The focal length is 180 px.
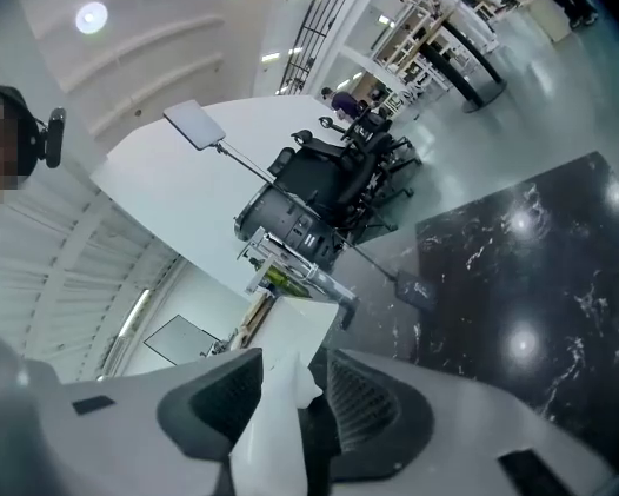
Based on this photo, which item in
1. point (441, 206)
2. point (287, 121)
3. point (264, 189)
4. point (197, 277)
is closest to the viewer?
point (441, 206)

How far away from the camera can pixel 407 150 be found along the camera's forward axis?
1.865m

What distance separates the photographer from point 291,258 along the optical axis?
0.443 m

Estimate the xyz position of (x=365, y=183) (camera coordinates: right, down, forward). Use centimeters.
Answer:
(39.8, -46.1, 122.3)

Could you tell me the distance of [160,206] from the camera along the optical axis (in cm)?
115.9

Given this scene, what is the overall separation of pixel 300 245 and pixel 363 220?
65.5cm

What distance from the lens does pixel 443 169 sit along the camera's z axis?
45.91 inches

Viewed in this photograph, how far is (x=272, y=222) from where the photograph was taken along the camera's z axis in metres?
1.486

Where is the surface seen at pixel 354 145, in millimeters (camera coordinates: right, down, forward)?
(384, -852, 1380)

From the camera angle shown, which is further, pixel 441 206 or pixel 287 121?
pixel 287 121

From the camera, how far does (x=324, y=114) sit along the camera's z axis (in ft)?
10.001

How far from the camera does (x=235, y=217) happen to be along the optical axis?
1531 millimetres

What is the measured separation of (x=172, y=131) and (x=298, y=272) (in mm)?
2947

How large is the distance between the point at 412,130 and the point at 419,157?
106.9 centimetres

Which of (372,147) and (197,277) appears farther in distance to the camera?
(197,277)

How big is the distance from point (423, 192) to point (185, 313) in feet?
16.072

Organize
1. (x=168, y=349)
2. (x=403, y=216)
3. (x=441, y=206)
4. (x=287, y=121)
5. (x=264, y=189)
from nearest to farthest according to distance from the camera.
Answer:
(x=441, y=206) → (x=403, y=216) → (x=264, y=189) → (x=168, y=349) → (x=287, y=121)

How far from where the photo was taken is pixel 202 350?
2.357m

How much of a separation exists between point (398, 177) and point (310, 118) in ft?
7.340

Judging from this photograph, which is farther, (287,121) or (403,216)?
(287,121)

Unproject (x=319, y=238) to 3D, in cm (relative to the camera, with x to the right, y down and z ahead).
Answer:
(8.9, -8.4, 157.0)

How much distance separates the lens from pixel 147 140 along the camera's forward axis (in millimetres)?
1725

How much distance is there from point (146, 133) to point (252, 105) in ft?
5.909
